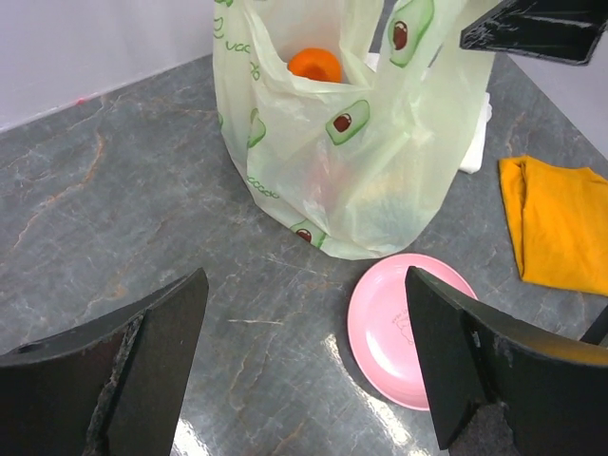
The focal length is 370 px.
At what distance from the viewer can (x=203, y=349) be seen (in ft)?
1.455

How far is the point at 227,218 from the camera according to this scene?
1.662 feet

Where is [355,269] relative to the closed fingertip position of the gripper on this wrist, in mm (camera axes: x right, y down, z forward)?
(66, 37, 373)

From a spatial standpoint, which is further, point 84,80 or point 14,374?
point 84,80

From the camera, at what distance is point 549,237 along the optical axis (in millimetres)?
604

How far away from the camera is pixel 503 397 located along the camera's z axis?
74mm

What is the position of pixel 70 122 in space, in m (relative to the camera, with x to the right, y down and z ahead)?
(-0.327, -0.147, 0.504)

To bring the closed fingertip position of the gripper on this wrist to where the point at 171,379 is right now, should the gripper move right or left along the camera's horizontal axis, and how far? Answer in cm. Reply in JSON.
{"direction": "left", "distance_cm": 4.0}

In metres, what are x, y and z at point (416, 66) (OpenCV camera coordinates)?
(0.093, -0.141, 0.320)

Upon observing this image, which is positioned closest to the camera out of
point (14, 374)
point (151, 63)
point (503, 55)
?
point (14, 374)

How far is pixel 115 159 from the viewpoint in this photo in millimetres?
500

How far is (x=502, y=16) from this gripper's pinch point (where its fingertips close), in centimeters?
22.6

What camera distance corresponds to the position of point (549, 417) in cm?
6.1

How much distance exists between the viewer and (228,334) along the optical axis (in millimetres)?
456

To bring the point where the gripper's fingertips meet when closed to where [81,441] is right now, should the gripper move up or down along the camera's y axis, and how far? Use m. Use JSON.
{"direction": "down", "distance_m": 0.021}

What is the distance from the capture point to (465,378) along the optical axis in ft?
0.303

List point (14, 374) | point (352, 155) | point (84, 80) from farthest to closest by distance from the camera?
point (84, 80) > point (352, 155) > point (14, 374)

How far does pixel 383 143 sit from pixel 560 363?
0.335 metres

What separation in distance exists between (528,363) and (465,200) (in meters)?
0.588

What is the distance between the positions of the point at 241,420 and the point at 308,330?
0.130m

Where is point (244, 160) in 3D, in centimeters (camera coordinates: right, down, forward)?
(-8.1, -8.7, 46.7)

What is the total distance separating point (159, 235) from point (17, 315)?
0.570 feet

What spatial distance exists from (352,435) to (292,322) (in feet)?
0.502

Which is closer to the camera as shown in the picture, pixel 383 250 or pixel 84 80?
pixel 383 250

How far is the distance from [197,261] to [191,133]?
0.193 meters

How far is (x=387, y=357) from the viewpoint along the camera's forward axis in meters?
0.482
